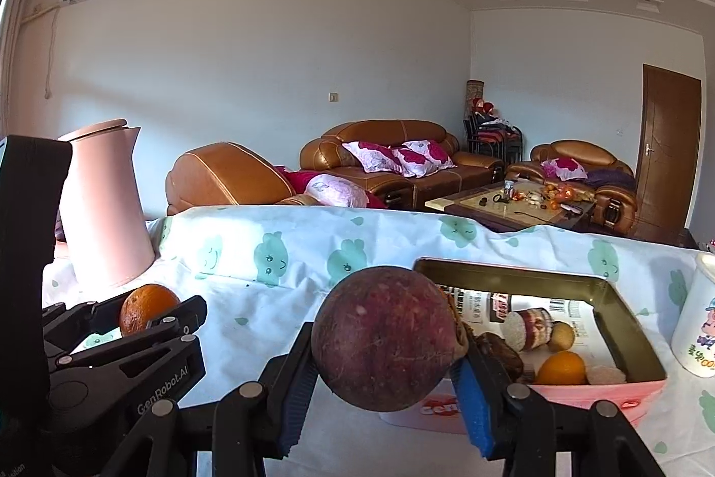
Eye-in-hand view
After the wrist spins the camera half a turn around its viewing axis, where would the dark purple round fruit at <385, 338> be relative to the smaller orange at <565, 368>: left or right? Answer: right
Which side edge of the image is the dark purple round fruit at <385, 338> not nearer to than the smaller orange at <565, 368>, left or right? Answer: right
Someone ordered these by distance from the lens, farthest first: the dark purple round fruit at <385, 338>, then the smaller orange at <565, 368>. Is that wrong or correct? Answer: wrong
